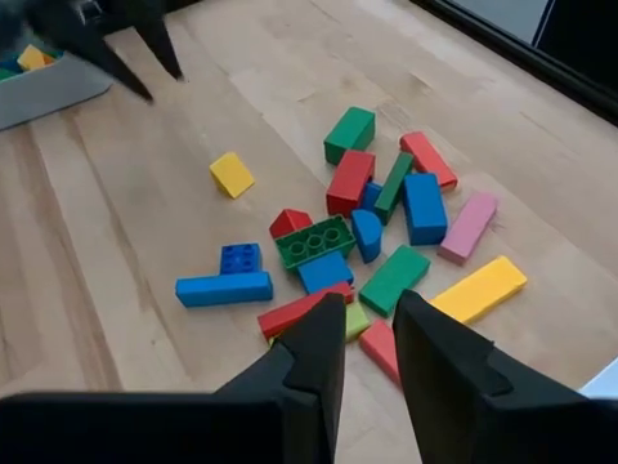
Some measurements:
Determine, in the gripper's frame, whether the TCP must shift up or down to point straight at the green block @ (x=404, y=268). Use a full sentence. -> In the end effector's frame, pointing straight at the green block @ (x=404, y=268) requires the gripper to move down.
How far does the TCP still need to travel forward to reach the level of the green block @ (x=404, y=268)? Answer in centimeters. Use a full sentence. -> The fingertips would draw level with the green block @ (x=404, y=268) after a forward move of 21.9 centimeters.
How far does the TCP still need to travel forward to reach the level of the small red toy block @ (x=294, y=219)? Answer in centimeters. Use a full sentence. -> The fingertips would draw level with the small red toy block @ (x=294, y=219) after a forward move of 26.1 centimeters.
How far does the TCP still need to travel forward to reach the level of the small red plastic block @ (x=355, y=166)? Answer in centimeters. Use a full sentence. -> The fingertips would draw level with the small red plastic block @ (x=355, y=166) after a forward move of 29.6 centimeters.
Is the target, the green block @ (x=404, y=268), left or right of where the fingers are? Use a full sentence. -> To grasp the green block @ (x=404, y=268), the jaws have to slide right.
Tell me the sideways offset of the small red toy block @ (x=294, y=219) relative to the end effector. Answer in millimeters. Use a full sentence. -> The lateral move that lines the hand up with the small red toy block @ (x=294, y=219) is 48 millimeters to the left.
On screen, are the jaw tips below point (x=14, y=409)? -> No.
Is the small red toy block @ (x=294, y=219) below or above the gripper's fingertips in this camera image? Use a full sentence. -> In the camera image, the small red toy block @ (x=294, y=219) is above the gripper's fingertips.
